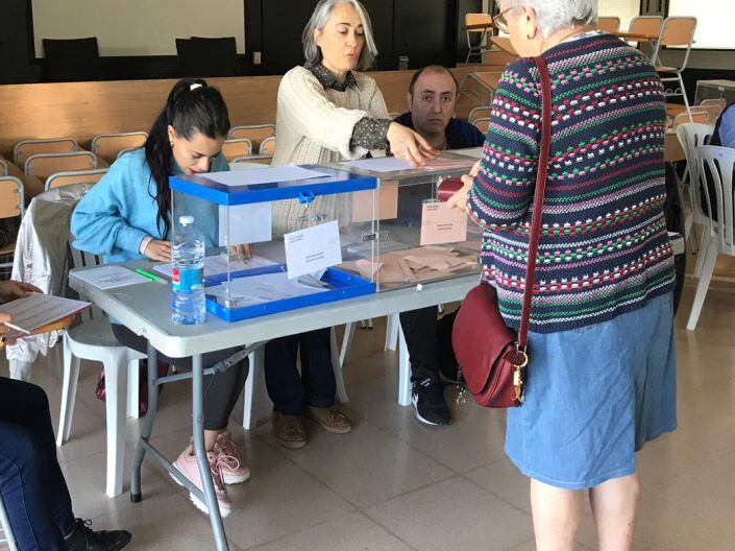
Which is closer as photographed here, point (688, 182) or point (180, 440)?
point (180, 440)

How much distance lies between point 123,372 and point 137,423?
500mm

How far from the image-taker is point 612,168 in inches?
60.1

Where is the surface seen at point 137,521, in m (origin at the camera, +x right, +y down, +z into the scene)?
(-0.62, 0.66, 2.30)

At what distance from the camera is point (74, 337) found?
2.50 meters

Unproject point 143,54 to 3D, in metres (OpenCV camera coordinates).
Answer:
(-2.56, -2.52, 9.47)

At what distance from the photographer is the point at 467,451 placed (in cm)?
275

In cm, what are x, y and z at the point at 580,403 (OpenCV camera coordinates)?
(40, 24, 166)

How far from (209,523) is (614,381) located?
119cm

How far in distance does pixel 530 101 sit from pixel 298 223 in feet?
2.42

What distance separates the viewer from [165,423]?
9.47ft

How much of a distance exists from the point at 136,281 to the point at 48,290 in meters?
0.92

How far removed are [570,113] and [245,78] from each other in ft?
16.9

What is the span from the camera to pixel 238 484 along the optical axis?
2.50 meters

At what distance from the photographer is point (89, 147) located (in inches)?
222

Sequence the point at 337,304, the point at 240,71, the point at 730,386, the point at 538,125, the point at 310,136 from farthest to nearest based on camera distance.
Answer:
the point at 240,71 > the point at 730,386 > the point at 310,136 > the point at 337,304 > the point at 538,125

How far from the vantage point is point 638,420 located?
70.5 inches

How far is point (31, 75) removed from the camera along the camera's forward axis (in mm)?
8849

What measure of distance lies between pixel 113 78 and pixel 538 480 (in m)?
8.66

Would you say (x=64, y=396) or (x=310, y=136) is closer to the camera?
(x=310, y=136)

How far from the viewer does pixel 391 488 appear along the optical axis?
8.24 ft

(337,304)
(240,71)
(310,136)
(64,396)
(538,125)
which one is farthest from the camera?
(240,71)
